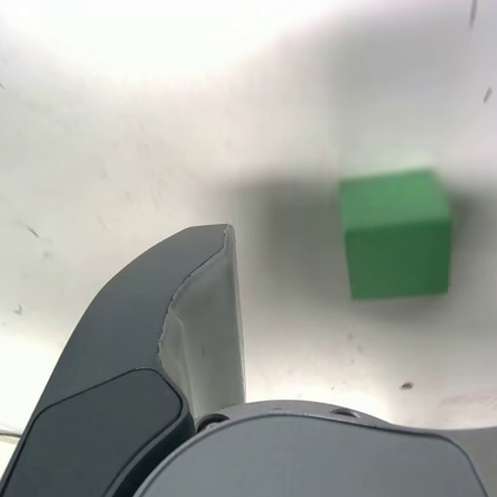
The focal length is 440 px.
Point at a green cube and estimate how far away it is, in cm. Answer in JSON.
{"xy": [395, 215], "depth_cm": 16.8}
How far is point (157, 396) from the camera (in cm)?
7.1
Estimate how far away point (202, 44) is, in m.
0.169
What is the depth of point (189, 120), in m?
0.189
